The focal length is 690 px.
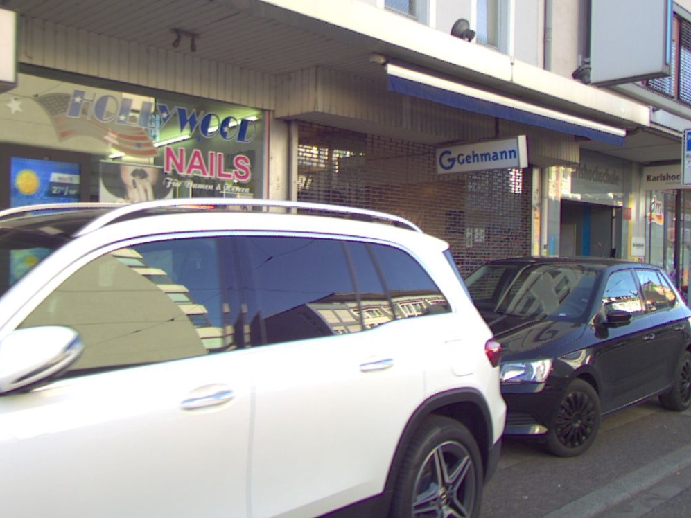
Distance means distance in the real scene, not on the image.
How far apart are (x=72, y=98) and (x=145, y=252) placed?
14.4ft

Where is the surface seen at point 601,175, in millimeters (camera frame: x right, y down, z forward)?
(4940, -1580, 14430)

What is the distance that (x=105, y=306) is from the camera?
3.52 meters

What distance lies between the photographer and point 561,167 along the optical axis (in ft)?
43.7

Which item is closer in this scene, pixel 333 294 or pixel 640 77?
pixel 333 294

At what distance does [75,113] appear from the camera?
20.3 feet

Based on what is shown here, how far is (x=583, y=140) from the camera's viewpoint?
1374 centimetres

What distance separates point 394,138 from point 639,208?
26.1 feet

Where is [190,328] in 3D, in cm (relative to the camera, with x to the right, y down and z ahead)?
(-96, 41, 417)

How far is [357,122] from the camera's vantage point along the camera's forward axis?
28.3ft

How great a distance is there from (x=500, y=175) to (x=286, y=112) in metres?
4.83

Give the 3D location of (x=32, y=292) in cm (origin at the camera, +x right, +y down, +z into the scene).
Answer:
(-96, 10, 200)

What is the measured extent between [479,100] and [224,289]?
6305 mm

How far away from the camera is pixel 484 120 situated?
10.1 meters

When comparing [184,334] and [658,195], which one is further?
[658,195]

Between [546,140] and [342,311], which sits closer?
[342,311]

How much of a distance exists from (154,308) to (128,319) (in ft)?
0.52

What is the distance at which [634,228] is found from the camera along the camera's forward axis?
15804 mm

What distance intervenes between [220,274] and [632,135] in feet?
39.3

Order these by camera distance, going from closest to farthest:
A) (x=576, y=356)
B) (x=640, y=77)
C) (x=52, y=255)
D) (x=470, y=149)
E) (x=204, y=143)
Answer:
(x=52, y=255), (x=576, y=356), (x=204, y=143), (x=470, y=149), (x=640, y=77)

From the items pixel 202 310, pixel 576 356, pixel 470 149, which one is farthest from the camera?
pixel 470 149

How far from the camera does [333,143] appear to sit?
29.7ft

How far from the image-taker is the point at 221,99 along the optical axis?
7623 mm
